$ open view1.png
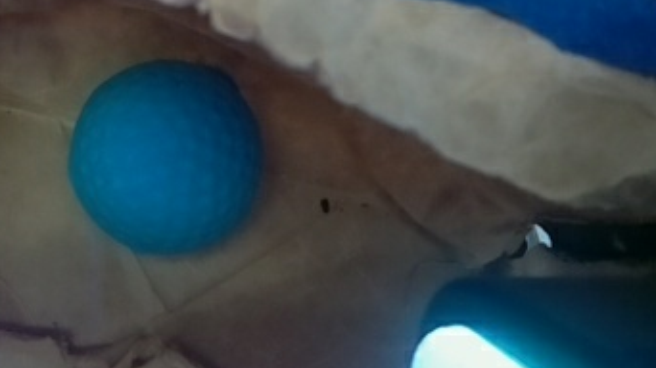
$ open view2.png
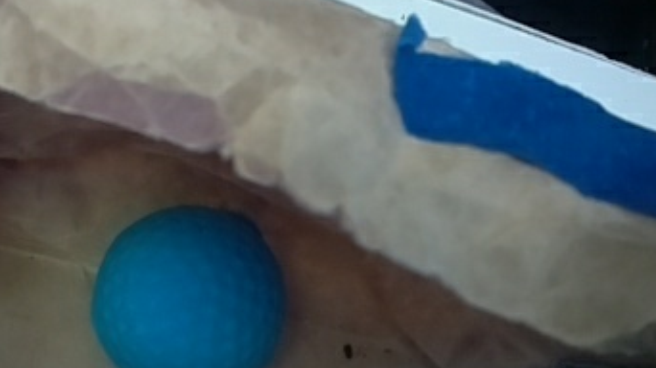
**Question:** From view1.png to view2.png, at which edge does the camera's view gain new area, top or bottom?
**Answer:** top

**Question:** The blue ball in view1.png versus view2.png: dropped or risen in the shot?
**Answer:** risen

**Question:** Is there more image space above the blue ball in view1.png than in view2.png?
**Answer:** no

